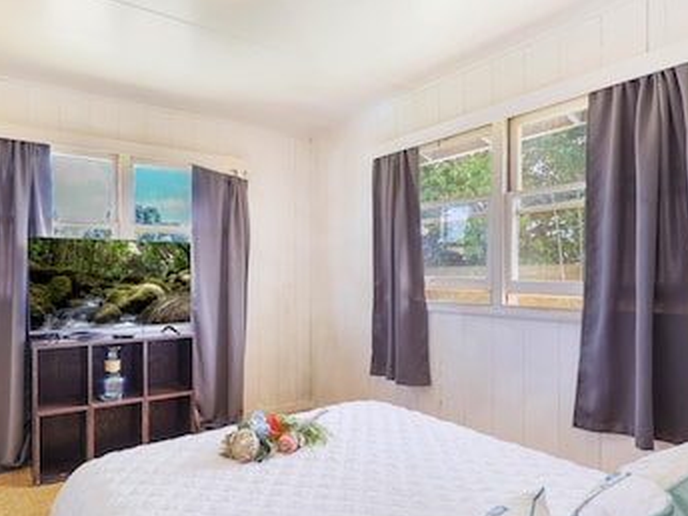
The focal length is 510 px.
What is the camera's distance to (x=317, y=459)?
5.87ft

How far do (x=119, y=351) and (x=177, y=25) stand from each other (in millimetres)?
2077

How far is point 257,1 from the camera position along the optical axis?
238 cm

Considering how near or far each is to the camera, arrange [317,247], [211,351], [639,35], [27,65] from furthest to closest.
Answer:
[317,247], [211,351], [27,65], [639,35]

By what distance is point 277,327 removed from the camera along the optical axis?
4.26 metres

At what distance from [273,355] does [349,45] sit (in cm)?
248

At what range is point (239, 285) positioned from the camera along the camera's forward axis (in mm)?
3862

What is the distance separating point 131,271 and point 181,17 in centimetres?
164

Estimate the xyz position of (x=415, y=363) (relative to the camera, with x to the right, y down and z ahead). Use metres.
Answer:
(0.44, 0.68, 3.32)

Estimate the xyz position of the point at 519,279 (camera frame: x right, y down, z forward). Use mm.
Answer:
(945, 125, 2923)

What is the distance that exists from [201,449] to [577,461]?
1840 mm

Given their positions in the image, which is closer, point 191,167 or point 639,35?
point 639,35

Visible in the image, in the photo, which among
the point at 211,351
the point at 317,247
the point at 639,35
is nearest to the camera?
the point at 639,35

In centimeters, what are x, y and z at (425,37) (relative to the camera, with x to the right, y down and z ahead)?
(40, -114, 279)

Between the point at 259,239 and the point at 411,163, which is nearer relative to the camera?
the point at 411,163

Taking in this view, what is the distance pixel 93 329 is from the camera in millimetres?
3135

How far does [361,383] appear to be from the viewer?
3.90 meters

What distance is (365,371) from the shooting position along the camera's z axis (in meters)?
3.87

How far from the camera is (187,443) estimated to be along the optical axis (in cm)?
191

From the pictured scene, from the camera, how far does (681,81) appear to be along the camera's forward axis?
2264mm

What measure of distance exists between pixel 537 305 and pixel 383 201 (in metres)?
1.27

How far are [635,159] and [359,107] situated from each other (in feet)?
6.54

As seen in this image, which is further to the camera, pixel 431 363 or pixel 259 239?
pixel 259 239
